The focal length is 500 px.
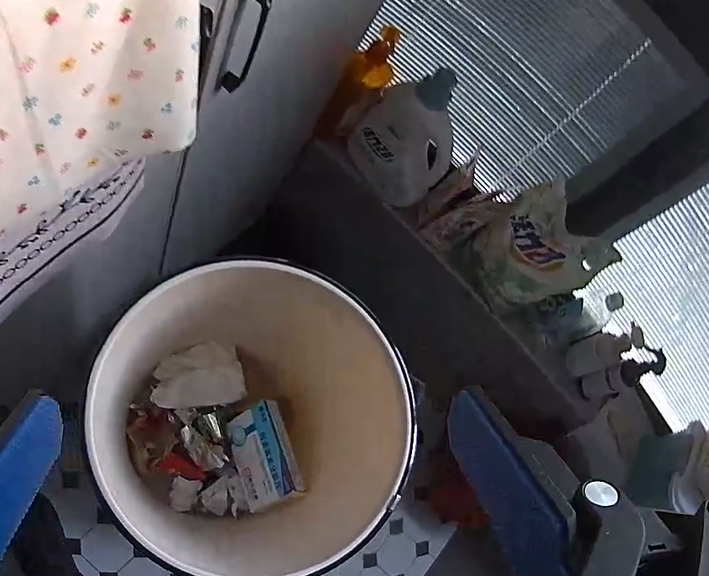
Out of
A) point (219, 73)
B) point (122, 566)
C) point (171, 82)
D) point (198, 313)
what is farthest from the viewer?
point (122, 566)

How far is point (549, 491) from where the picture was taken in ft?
0.279

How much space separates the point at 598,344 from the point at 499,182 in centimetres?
35.1

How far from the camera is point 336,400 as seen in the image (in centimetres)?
44.8

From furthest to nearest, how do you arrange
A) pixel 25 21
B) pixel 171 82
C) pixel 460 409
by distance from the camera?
pixel 171 82 → pixel 25 21 → pixel 460 409

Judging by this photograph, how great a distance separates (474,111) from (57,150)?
0.690 meters

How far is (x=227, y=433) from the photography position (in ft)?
1.643

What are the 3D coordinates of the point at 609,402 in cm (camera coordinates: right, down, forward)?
(54.2, 24.0, 91.9)

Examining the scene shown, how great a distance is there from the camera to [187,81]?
25.0 centimetres

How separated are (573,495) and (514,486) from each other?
0.51 inches

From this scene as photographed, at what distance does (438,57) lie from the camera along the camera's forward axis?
72.9 cm

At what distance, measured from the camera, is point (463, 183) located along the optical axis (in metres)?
0.772

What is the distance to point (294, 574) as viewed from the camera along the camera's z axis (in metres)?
0.297

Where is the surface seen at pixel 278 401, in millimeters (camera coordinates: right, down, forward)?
(-80, 124, 527)

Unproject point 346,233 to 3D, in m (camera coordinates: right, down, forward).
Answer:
(-0.015, -0.106, 0.965)

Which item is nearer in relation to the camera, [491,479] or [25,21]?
[491,479]

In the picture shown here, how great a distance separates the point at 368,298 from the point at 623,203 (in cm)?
56.8

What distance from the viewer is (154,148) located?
27.7 cm

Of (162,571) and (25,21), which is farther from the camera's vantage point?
(162,571)

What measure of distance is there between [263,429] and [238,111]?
32.6 centimetres

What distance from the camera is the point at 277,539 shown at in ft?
1.235

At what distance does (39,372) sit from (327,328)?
0.454 meters
